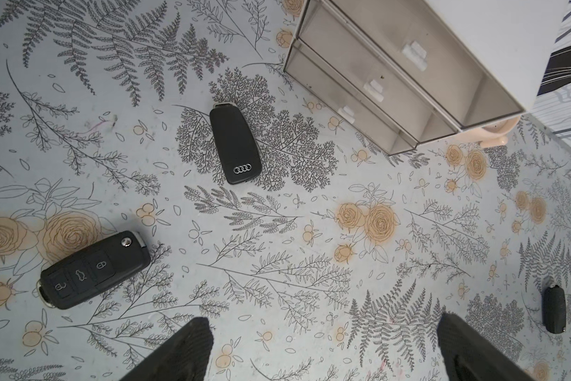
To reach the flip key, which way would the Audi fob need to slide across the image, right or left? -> Left
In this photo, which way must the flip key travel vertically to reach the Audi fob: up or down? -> Up
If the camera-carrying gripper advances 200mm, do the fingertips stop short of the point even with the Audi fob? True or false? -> False
